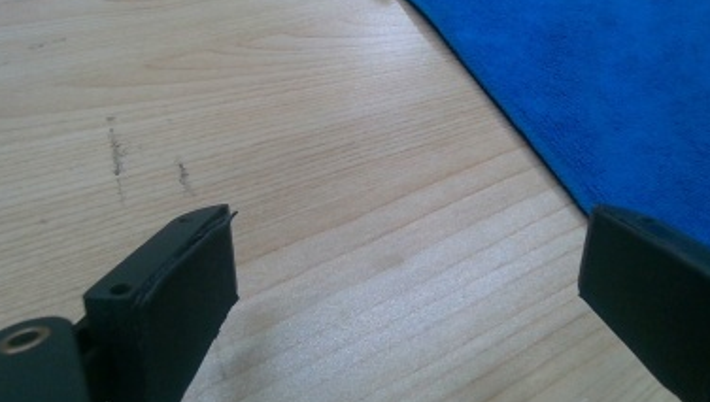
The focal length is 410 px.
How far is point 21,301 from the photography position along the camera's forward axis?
121 millimetres

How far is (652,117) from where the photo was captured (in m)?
0.176

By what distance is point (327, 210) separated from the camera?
144 millimetres

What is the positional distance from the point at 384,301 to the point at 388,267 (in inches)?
0.46

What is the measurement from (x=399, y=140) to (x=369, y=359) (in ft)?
0.278

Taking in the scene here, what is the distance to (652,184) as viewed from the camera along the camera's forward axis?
158 millimetres

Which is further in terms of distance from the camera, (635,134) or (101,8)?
(101,8)

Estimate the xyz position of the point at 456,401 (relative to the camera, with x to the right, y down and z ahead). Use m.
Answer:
(0.028, 0.056, 0.114)

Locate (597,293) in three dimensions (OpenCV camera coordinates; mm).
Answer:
(54, 20, 89)

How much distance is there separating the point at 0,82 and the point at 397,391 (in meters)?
0.191

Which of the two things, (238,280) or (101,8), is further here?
(101,8)

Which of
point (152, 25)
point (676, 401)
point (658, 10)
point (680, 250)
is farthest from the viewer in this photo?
point (658, 10)

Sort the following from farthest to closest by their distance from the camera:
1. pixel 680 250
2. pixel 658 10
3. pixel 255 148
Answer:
pixel 658 10, pixel 255 148, pixel 680 250

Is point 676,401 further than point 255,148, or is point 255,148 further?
point 255,148

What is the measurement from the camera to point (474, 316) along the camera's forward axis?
0.127 m

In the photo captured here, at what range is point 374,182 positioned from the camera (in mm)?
152

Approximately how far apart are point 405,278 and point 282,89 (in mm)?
96

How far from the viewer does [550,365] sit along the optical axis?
12.1 cm

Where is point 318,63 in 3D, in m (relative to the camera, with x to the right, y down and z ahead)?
(-0.017, -0.062, 0.185)

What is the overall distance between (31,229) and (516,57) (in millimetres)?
208

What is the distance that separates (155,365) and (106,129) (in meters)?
0.124

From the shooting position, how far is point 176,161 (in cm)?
15.1

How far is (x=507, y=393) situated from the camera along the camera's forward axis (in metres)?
0.116
